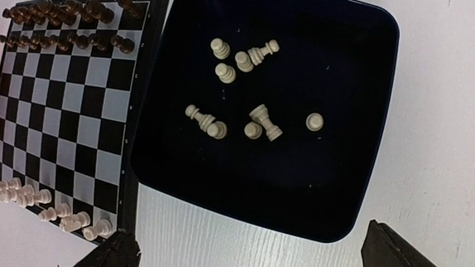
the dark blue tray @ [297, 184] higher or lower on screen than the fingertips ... higher
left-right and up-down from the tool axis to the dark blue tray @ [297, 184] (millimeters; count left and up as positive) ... (-43, -87)
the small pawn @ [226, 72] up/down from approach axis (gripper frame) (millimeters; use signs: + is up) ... 3
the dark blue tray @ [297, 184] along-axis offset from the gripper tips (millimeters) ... 126
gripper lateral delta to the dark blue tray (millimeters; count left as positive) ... -43
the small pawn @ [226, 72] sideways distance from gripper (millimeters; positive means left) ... 20
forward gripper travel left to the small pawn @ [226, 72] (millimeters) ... 168
